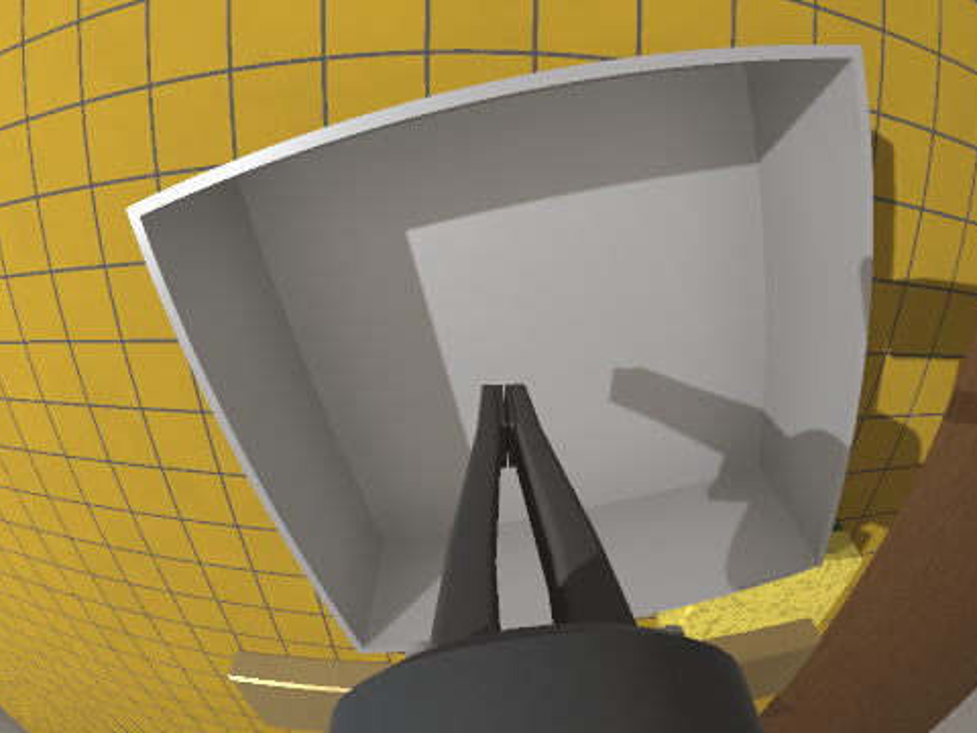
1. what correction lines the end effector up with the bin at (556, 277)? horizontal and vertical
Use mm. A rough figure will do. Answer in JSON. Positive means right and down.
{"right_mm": 22, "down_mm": -23}
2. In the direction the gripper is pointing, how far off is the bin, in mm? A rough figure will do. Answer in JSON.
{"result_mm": 51}
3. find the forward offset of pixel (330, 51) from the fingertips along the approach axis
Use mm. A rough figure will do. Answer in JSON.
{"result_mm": 58}
